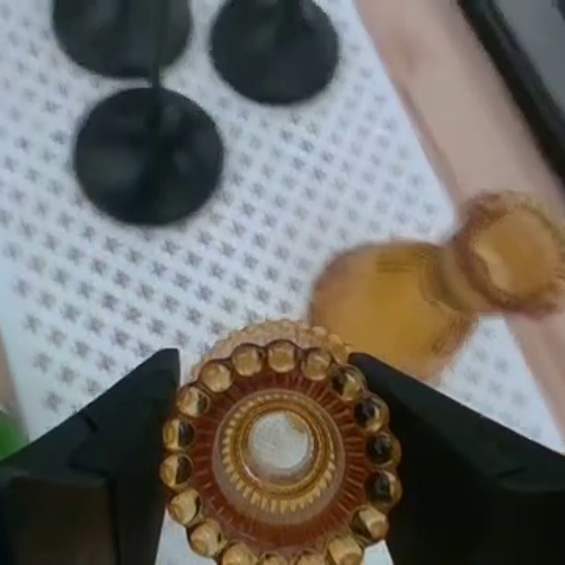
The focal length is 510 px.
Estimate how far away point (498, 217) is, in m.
0.150
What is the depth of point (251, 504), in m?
0.080
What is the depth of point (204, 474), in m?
0.081
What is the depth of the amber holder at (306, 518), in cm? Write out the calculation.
Actual size ≈ 3.6 cm
Opposite edges: (164, 443), (397, 443)
Size in the image = 397 - 164 = 233 px
Distance from the camera = focal length * actual size / size in the image = 510 * 3.6 / 233 = 7.9 cm
